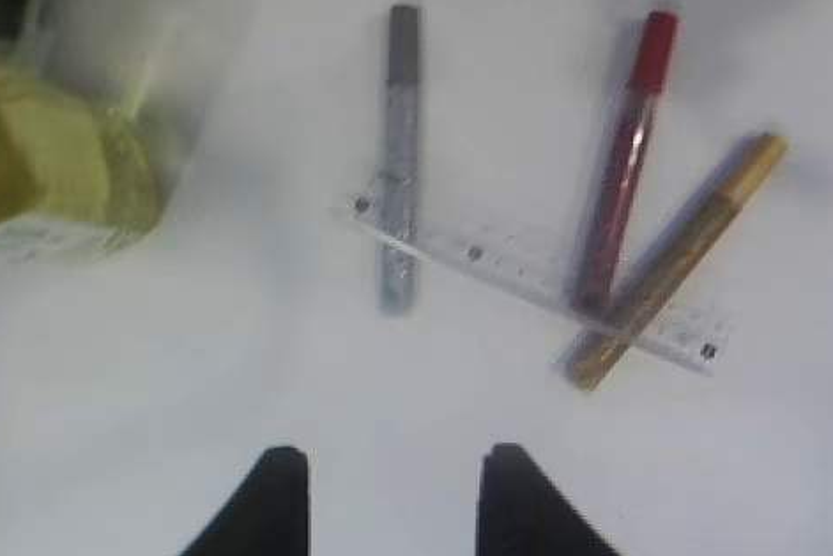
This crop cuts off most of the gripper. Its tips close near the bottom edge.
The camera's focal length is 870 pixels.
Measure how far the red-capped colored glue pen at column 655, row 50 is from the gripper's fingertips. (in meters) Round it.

That's about 0.29 meters.

